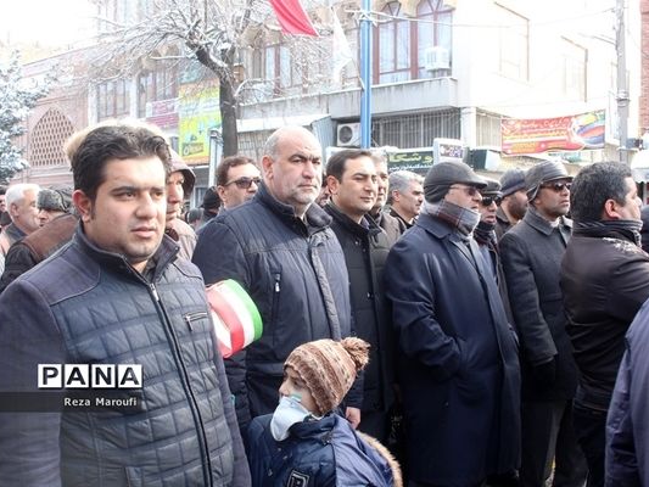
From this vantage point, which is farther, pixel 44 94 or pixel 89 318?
pixel 44 94

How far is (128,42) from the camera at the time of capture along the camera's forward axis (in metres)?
16.1

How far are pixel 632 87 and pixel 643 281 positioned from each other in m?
25.2

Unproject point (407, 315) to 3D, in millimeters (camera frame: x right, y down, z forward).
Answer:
(444, 388, 3767)

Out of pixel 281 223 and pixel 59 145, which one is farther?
pixel 59 145

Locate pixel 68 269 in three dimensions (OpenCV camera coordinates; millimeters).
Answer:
(-704, 72, 1949)

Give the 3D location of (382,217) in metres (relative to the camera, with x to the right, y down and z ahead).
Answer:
(0.44, -0.19, 5.23)

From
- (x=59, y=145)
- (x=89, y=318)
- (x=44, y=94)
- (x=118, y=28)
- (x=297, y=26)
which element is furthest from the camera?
(x=59, y=145)

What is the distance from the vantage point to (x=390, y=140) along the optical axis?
20924mm

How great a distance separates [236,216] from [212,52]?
13.0 metres

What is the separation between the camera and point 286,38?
17.9m

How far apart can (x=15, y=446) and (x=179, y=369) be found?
0.46 m

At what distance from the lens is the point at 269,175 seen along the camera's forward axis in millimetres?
3501

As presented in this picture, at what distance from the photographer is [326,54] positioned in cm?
1763

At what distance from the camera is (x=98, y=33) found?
633 inches

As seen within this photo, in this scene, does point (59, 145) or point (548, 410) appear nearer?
point (548, 410)

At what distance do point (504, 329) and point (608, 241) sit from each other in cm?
81

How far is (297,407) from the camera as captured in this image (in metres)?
2.64

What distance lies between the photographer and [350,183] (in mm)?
4193

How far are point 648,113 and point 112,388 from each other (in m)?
20.7

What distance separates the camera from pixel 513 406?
12.5 ft

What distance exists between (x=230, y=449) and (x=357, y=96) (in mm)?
19363

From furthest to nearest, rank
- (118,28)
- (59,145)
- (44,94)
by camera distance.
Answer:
1. (59,145)
2. (44,94)
3. (118,28)
